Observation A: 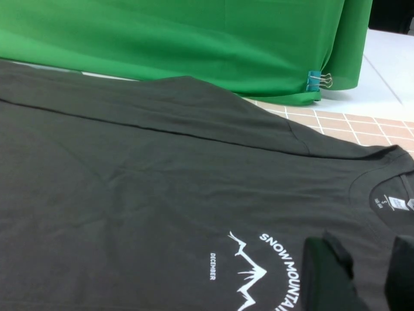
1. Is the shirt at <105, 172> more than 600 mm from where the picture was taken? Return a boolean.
false
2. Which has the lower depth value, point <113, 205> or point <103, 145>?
point <113, 205>
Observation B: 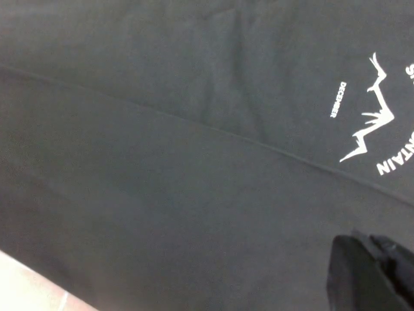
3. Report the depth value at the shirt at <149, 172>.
approximately 302 mm
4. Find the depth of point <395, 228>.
approximately 288 mm
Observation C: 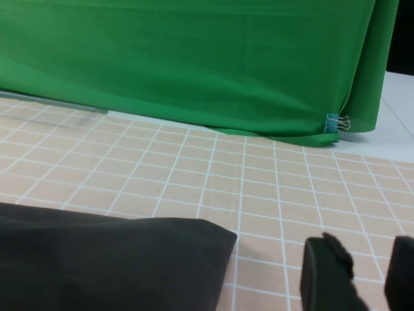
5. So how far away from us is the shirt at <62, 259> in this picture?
approximately 329 mm
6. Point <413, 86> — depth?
approximately 923 mm
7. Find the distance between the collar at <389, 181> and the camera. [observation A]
approximately 431 mm
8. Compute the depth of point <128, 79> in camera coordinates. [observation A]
approximately 642 mm
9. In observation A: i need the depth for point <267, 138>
approximately 492 mm
